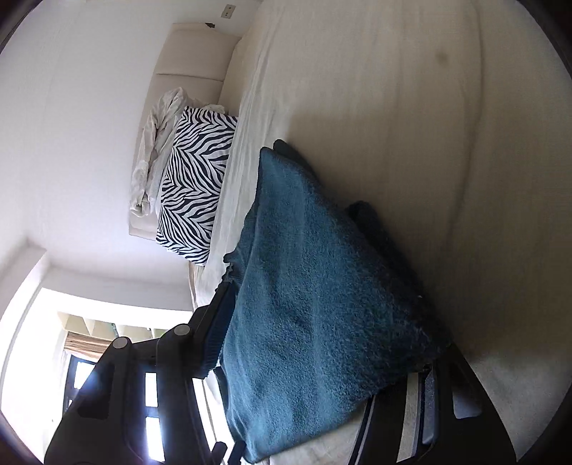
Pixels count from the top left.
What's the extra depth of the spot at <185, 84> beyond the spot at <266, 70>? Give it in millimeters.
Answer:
~960 mm
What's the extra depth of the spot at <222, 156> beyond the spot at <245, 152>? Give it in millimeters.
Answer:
~245 mm
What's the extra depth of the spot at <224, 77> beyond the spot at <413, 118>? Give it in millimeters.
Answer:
~1268 mm
